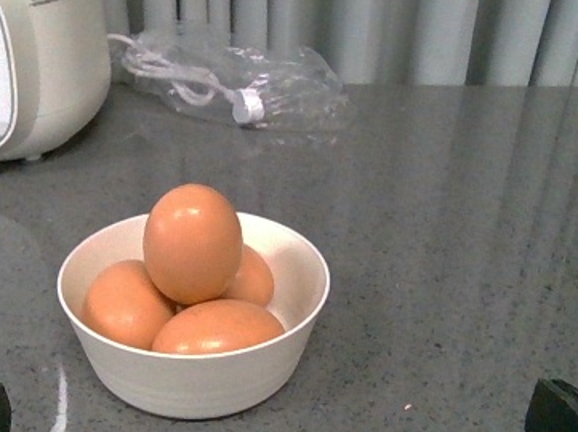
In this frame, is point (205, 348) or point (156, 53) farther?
point (156, 53)

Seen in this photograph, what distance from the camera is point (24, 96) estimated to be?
0.428 meters

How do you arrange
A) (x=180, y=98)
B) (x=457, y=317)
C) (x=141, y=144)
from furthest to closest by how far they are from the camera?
1. (x=180, y=98)
2. (x=141, y=144)
3. (x=457, y=317)

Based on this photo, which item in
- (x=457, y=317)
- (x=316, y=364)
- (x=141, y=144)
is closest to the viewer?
(x=316, y=364)

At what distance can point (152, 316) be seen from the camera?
0.855 ft

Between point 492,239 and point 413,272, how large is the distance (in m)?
0.071

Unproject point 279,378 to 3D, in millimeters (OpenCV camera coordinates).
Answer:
(-4, 67, 259)

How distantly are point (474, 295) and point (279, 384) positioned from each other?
5.58 inches

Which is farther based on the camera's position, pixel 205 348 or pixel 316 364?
pixel 316 364

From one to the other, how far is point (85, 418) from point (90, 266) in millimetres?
69

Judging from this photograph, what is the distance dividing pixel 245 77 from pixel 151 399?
0.388m

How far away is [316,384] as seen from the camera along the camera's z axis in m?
0.283

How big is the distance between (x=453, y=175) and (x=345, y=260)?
16.5 centimetres

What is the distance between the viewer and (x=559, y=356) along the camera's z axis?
31.4cm

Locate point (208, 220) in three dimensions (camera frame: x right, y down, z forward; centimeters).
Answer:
(-3.2, 0.2, 25.1)

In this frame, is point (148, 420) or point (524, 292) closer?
point (148, 420)

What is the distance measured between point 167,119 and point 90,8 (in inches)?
5.37

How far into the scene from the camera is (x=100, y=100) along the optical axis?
1.751 feet

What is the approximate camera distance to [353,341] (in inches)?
12.33

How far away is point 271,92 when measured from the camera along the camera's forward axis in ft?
1.869

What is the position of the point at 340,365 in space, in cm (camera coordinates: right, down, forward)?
(2.3, 6.9, 29.6)

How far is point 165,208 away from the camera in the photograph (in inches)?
9.90

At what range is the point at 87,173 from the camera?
47.7 cm
